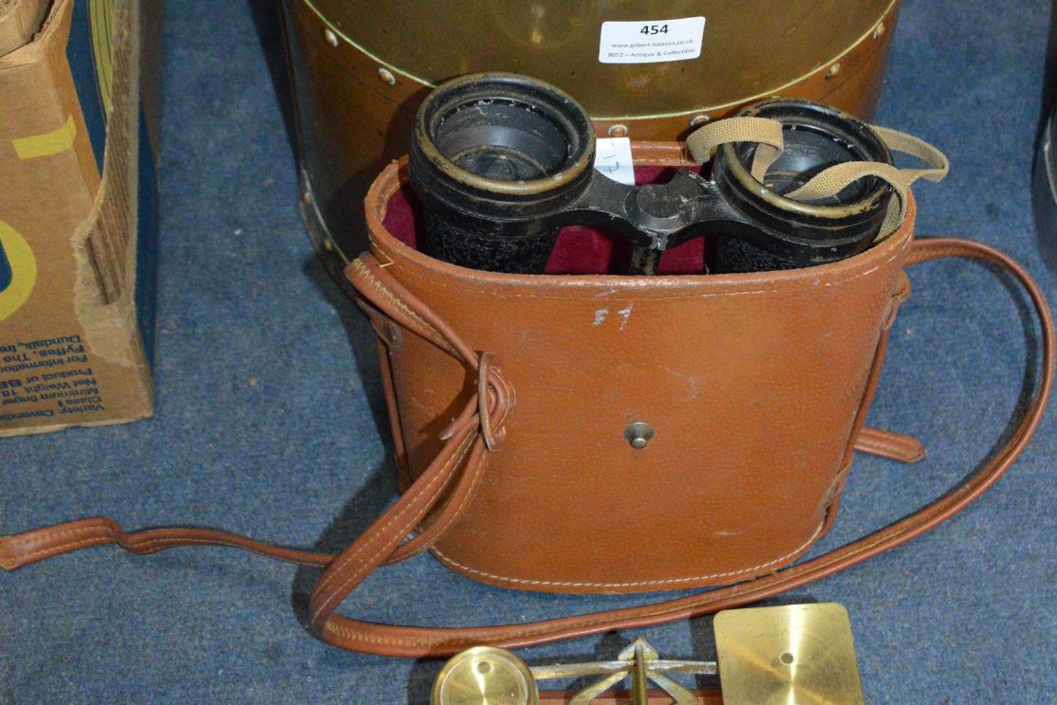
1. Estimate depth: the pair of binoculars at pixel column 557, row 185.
Approximately 88.9 centimeters
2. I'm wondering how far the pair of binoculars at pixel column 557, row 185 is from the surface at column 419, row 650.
Approximately 24.9 centimeters
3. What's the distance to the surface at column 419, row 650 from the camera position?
Approximately 100.7 centimeters
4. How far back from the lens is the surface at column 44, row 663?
Approximately 103.3 centimeters
